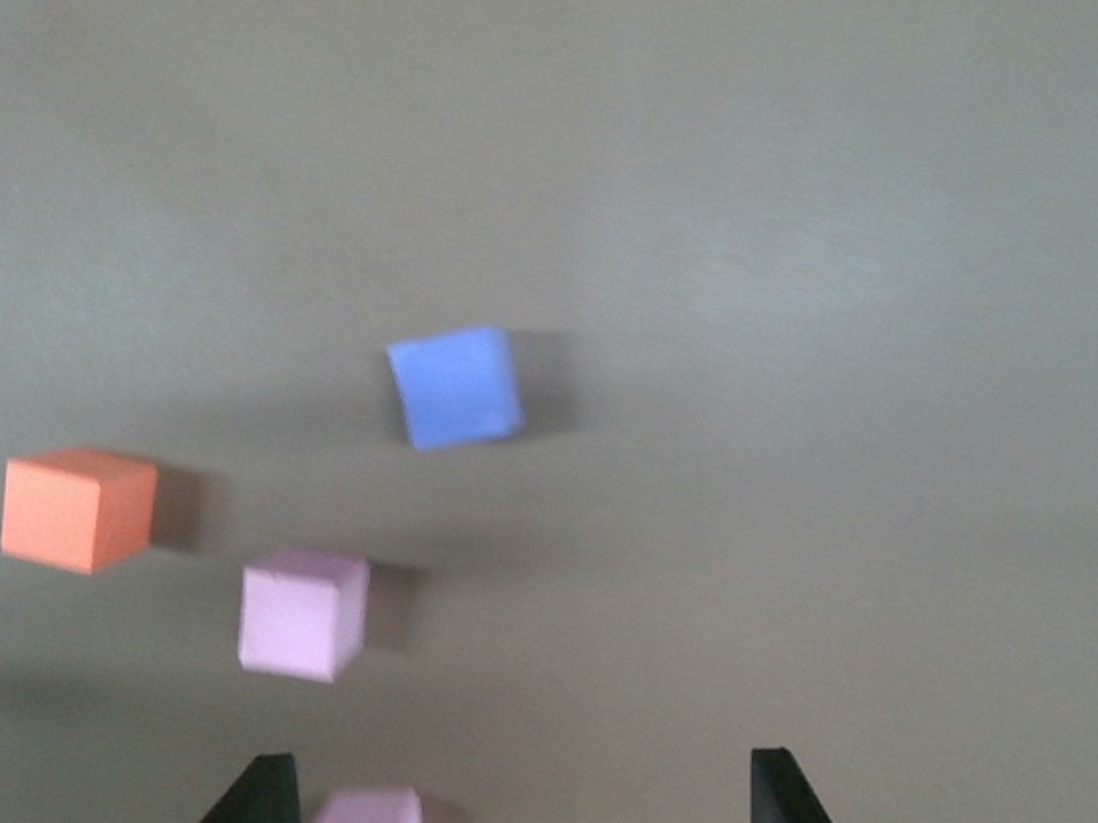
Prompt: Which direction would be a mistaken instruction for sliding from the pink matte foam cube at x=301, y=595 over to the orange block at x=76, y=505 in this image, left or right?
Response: Right.

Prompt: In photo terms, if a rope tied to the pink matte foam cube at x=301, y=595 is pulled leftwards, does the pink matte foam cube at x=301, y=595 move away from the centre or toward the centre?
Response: Away from the centre.

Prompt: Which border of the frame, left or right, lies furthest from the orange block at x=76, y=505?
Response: Right.

